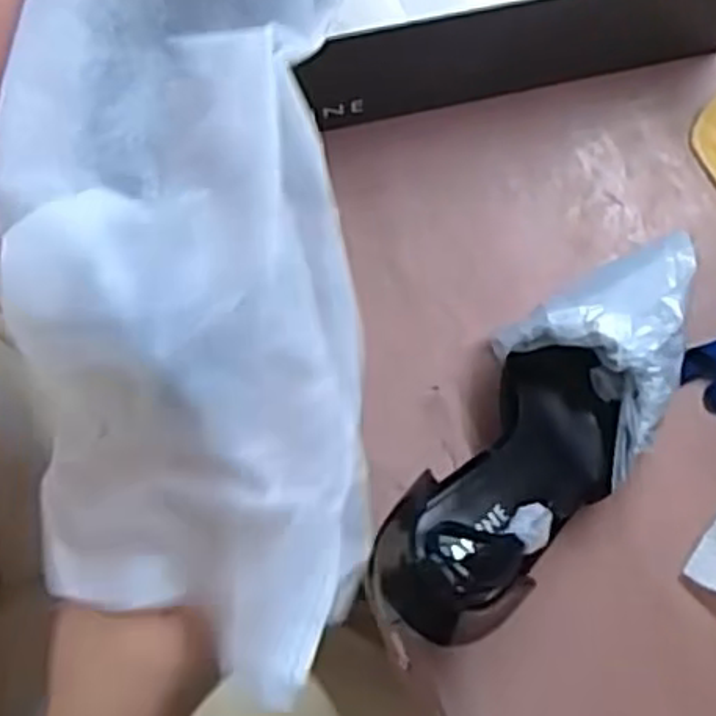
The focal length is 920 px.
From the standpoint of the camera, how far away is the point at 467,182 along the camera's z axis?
496mm

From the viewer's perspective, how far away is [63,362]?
0.263m

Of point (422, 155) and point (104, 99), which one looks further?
point (422, 155)

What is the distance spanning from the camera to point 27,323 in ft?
0.837

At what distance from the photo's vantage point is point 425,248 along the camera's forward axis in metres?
0.491

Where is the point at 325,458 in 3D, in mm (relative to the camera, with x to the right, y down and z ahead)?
(-9, 26, 250)

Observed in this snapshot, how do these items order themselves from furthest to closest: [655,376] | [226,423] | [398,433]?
[398,433], [655,376], [226,423]

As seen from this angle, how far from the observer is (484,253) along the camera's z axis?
0.491 metres

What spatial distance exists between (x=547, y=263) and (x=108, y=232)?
0.917 feet

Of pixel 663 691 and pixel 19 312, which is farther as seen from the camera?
pixel 663 691

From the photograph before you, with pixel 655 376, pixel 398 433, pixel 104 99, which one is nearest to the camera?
pixel 104 99

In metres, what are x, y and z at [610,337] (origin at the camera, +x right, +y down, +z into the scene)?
(0.115, -0.010, 0.424)

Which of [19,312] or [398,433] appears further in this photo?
[398,433]

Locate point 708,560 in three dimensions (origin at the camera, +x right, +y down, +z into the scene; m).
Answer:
(0.167, 0.095, 0.453)

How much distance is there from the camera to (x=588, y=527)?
46.1 centimetres

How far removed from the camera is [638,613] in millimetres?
451

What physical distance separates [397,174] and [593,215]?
10.8 centimetres

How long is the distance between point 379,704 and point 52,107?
40.1 cm

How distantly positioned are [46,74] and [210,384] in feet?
0.370

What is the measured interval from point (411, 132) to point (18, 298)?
0.978 ft

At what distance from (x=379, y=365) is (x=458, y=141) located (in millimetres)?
133

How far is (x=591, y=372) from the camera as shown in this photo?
1.499 feet

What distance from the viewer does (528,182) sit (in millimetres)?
495
